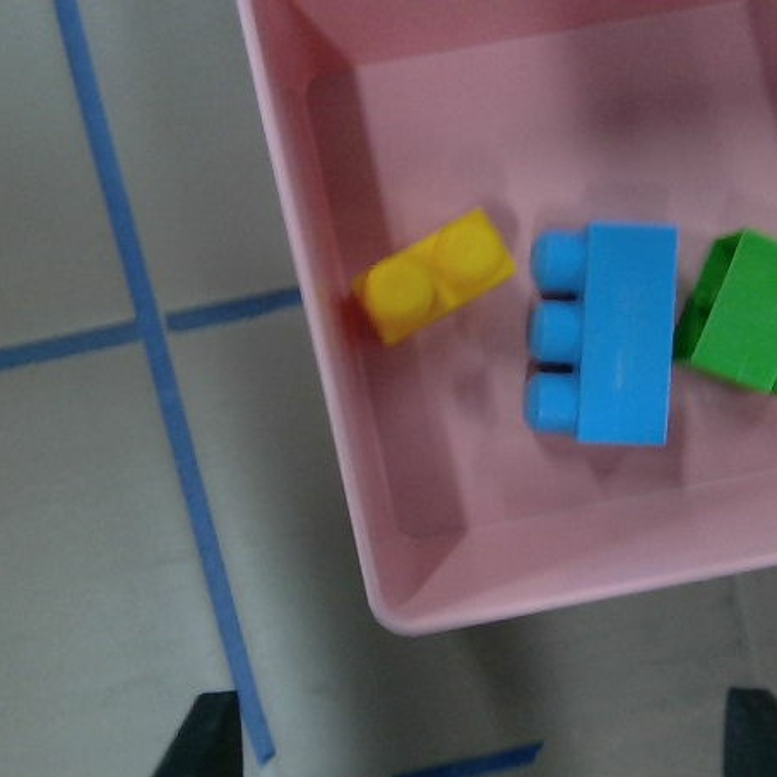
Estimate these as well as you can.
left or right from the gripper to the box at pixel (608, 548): Right.
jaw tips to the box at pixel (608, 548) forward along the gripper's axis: 0.150 metres.
